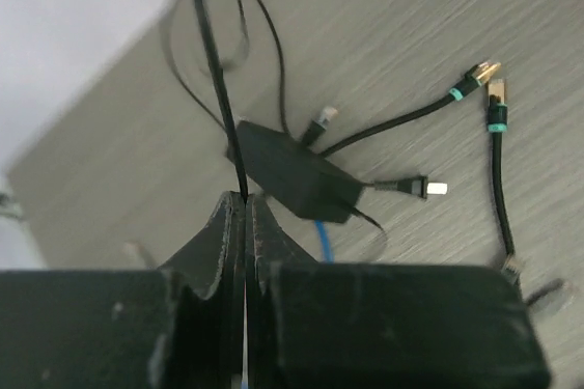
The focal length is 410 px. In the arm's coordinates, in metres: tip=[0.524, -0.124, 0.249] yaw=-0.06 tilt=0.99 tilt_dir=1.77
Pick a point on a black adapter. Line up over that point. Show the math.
Black adapter: pixel (317, 191)
Spot straight below the gripper: (323, 189)
Error right in the image ≈ -0.004 m
Error up in the image ≈ -0.001 m
Image right, in the arm's axes = (cos(yaw), sin(yaw)) = (cos(-0.06), sin(-0.06)) = (0.998, -0.060)
Image up, in the arm's axes = (-sin(yaw), cos(yaw)) = (0.060, 0.998)
Move = error right × image right + error up × image up = -0.004 × (0.998, -0.060) + (-0.001) × (0.060, 0.998) = (-0.004, -0.001) m
New position = tip + move = (0.524, -0.124) + (-0.004, -0.001) = (0.520, -0.125) m
Distance to move = √((-0.004)² + (-0.001)²) = 0.004 m
Lined up before the move (within 0.02 m)? 0.004 < 0.02, so yes
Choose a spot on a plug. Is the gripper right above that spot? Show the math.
Plug: pixel (419, 186)
Spot straight below the gripper: (323, 189)
Error right in the image ≈ 0.068 m
Error up in the image ≈ 0.002 m
Image right, in the arm's axes = (cos(yaw), sin(yaw)) = (cos(-0.06), sin(-0.06)) = (0.998, -0.060)
Image up, in the arm's axes = (-sin(yaw), cos(yaw)) = (0.060, 0.998)
Move = error right × image right + error up × image up = 0.068 × (0.998, -0.060) + 0.002 × (0.060, 0.998) = (0.068, -0.002) m
New position = tip + move = (0.524, -0.124) + (0.068, -0.002) = (0.592, -0.126) m
Distance to move = √(0.068² + (-0.002)²) = 0.068 m
Lined up (within 0.02 m)? 0.068 ≥ 0.02, so no
